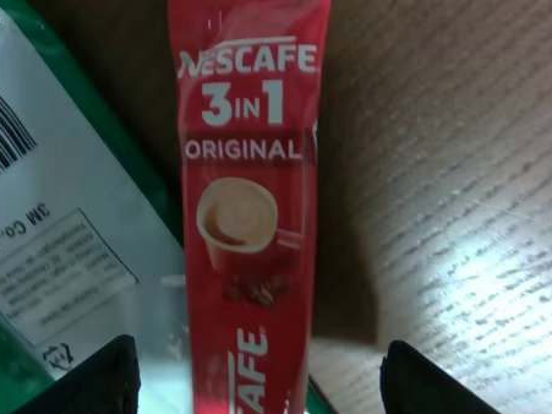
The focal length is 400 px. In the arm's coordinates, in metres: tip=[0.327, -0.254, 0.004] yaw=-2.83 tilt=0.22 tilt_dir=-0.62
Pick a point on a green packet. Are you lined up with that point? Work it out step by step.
Green packet: pixel (25, 213)
Spot straight below the gripper: (260, 361)
Gap right in the image ≈ -0.054 m
Gap up in the image ≈ 0.035 m
Image right, in the arm's axes = (cos(yaw), sin(yaw)) = (cos(-2.83), sin(-2.83)) = (-0.952, -0.307)
Image up, in the arm's axes = (-sin(yaw), cos(yaw)) = (0.307, -0.952)
Move = gap right × image right + gap up × image up = -0.054 × (-0.952, -0.307) + 0.035 × (0.307, -0.952) = (0.062, -0.017) m
Goal = tip + move = (0.327, -0.254) + (0.062, -0.017) = (0.389, -0.271) m
Distance to move = √(0.062² + (-0.017)²) = 0.064 m
Lined up (within 0.02 m)? 0.064 ≥ 0.02, so no
